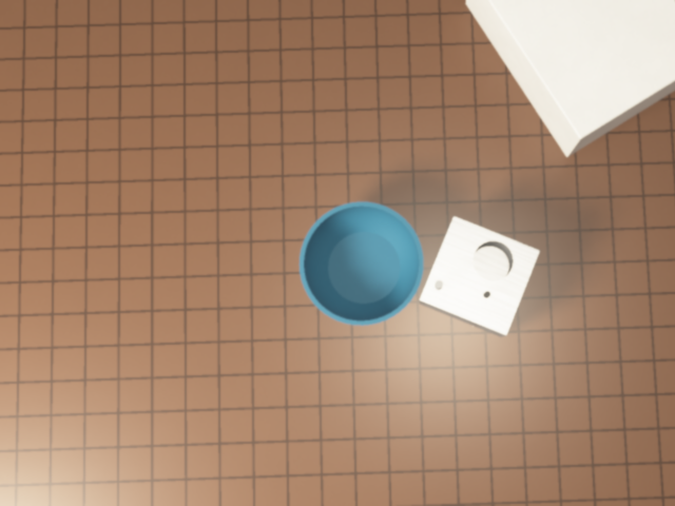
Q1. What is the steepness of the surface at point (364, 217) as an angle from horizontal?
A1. 62 deg.

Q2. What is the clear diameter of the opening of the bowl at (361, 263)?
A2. 96 mm.

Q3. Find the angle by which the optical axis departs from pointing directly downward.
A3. 9 deg.

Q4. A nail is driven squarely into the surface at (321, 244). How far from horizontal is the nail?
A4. 30 deg.

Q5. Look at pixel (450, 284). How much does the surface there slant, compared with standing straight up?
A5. 90 deg.

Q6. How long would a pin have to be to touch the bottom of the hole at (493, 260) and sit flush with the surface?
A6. 39 mm.

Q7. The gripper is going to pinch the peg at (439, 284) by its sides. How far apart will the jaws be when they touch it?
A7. 7 mm.

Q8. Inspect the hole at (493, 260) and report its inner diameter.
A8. 33 mm.

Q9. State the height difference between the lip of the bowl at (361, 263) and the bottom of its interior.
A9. 36 mm.

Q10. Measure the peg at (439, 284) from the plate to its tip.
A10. 21 mm.

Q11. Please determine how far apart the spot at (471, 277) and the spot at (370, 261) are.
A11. 98 mm.

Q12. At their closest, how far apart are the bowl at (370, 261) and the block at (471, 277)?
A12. 4 mm.

